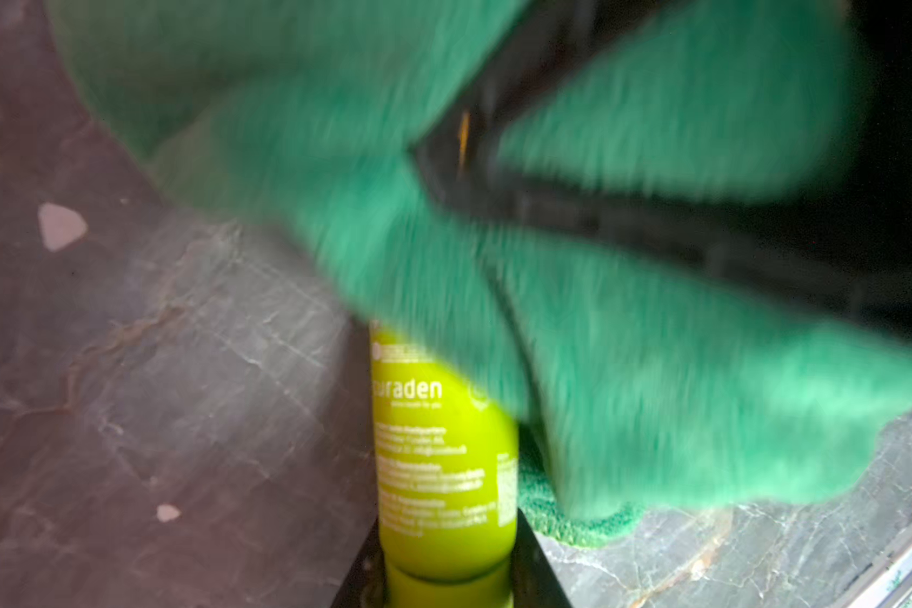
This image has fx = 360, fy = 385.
Do I correct left or right to get aligned with the green cloth near (771, 393)?
right

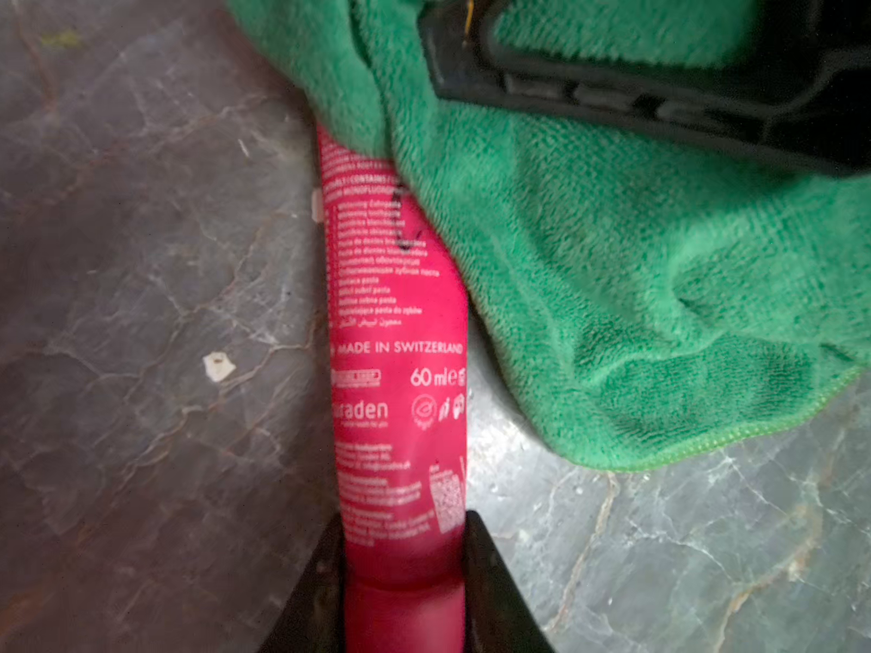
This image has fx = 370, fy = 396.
Do I correct left or right to get aligned with the green cloth near (689, 287)?
right

